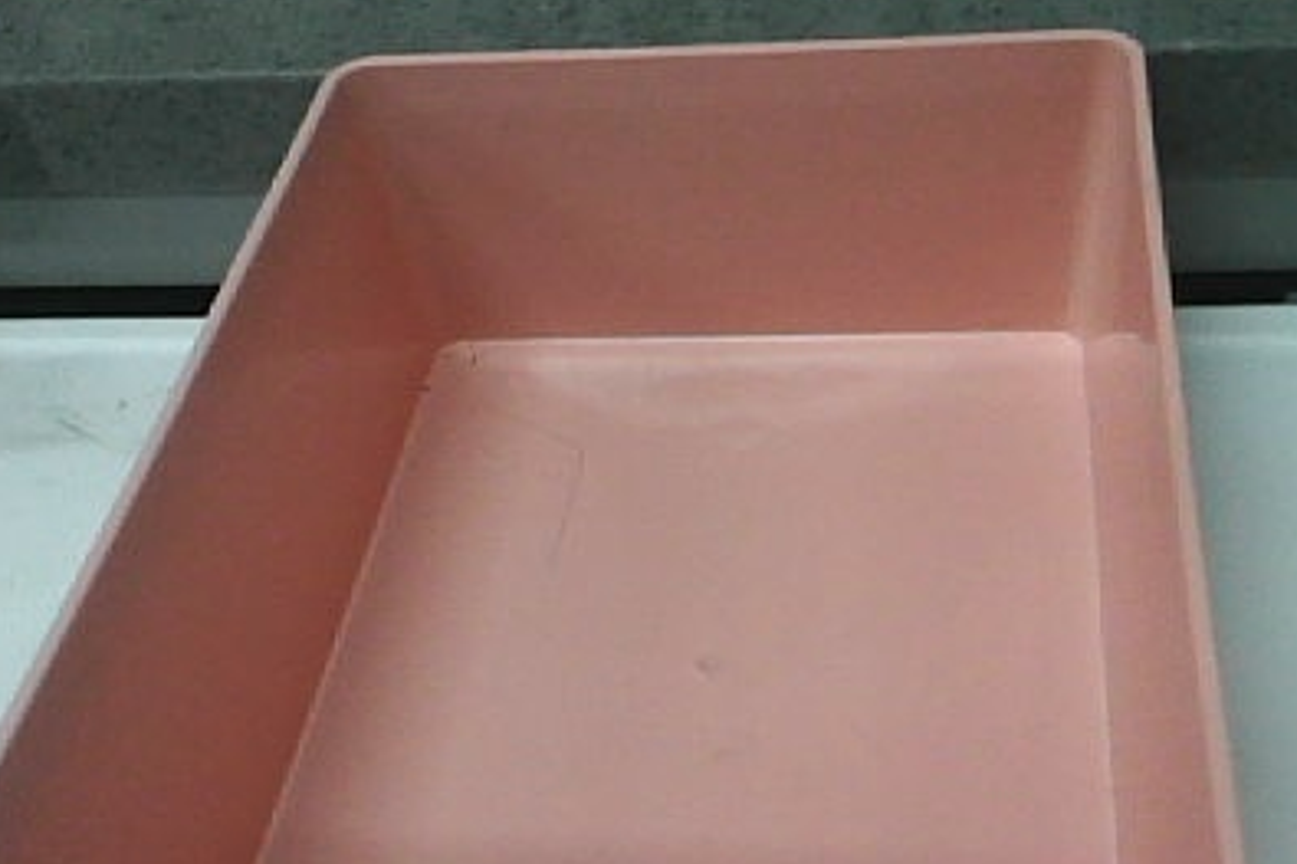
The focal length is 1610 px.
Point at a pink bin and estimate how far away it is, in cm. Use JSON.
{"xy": [651, 553], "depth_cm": 47.8}
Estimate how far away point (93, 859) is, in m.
0.346
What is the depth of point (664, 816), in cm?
41.4
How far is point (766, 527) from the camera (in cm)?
48.2
